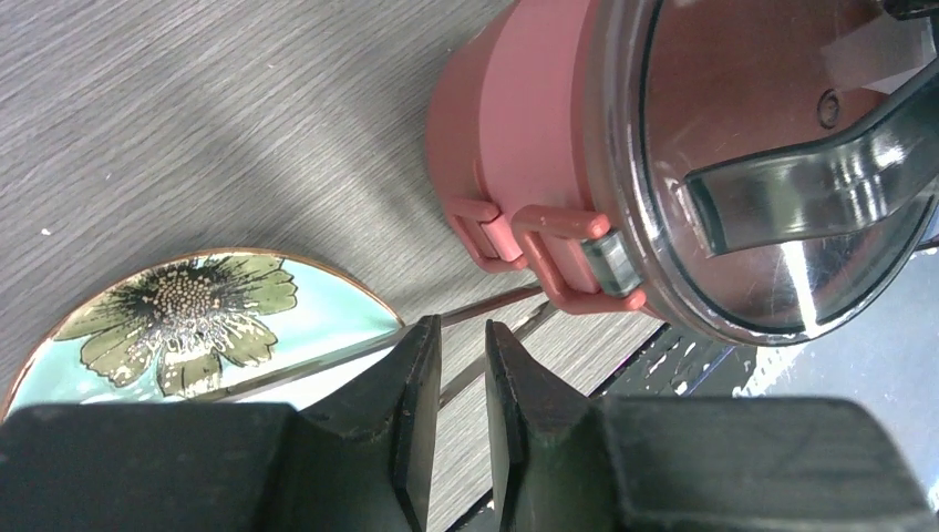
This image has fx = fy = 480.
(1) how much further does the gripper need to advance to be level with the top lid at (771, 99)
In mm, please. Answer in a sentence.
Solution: In the gripper's forward direction, the gap from the tips to the top lid at (771, 99) measures 33 millimeters.
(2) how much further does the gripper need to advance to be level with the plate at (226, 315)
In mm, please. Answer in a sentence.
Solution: In the gripper's forward direction, the gap from the tips to the plate at (226, 315) measures 56 millimeters.
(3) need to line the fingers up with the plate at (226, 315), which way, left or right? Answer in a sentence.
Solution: Relative to the gripper, the plate at (226, 315) is on the left.
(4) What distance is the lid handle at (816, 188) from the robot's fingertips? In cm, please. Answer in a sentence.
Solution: The gap from the gripper tips to the lid handle at (816, 188) is around 9.7 centimeters.
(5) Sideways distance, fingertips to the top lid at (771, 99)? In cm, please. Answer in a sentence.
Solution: Relative to the jaws, the side-to-side position of the top lid at (771, 99) is 8.3 centimeters right.
